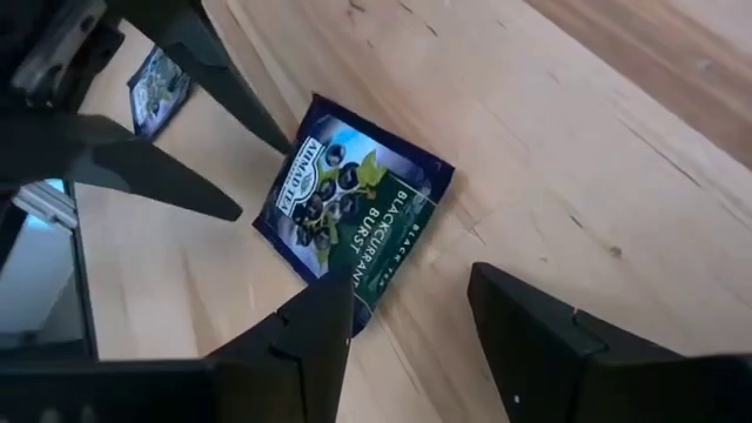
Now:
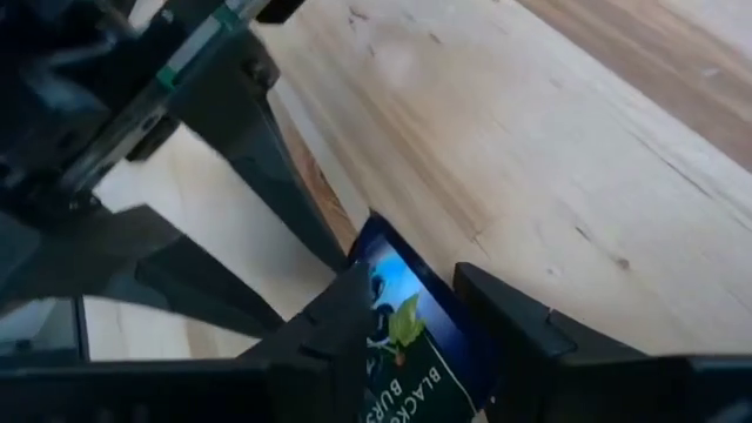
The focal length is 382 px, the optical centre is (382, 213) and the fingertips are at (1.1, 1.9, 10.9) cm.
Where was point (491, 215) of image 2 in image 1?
[489, 206]
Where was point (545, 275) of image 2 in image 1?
[540, 263]
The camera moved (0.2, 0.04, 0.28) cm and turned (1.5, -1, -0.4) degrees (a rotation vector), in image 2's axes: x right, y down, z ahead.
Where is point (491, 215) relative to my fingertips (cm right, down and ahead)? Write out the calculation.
Same point in image 1: (489, 206)
Lens distortion: small
Corrected for the turn = (489, 206) rotated by (-1.5, 1, 0.4) degrees = (496, 217)
Shift in x = 496 − 491 = 5 px, too small to triangulate
Estimated depth ≈ 10.5 cm
Right of the camera = (x − centre x) × depth / focal length = (491 − 382) × 10.5 / 382 = 3.0 cm
Down from the camera = (y − centre y) × depth / focal length = (215 − 213) × 10.5 / 382 = 0.1 cm
Offset = (right, down, depth) − fingertips = (3.0, 0.1, 10.5) − (1.1, 1.9, 10.9) = (1.9, -1.8, -0.4) cm
Would the fingertips close on that exact spot? no
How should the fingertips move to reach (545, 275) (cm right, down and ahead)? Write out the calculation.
Same point in image 1: (540, 263)
Lens distortion: small
Corrected for the turn = (540, 263) rotated by (-1.5, 1, 0.4) degrees = (548, 275)
Shift in x = 548 − 545 = 3 px, too small to triangulate
Estimated depth ≈ 9.5 cm
Right of the camera = (x − centre x) × depth / focal length = (545 − 382) × 9.5 / 382 = 4.1 cm
Down from the camera = (y − centre y) × depth / focal length = (275 − 213) × 9.5 / 382 = 1.5 cm
Offset = (right, down, depth) − fingertips = (4.1, 1.5, 9.5) − (1.1, 1.9, 10.9) = (3.0, -0.4, -1.4) cm
Would the fingertips close on that exact spot? maybe
